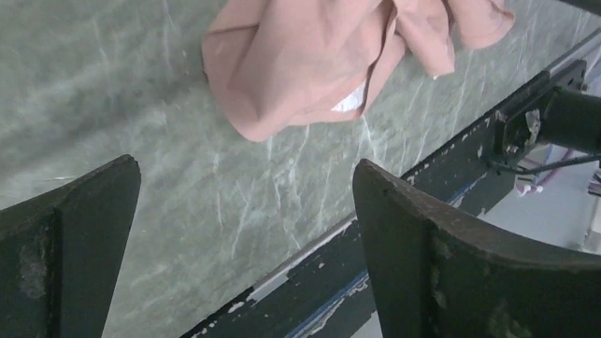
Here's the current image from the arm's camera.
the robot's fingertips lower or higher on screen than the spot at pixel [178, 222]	Higher.
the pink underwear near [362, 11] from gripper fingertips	3.6 inches.
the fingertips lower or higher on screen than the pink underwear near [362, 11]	Lower.
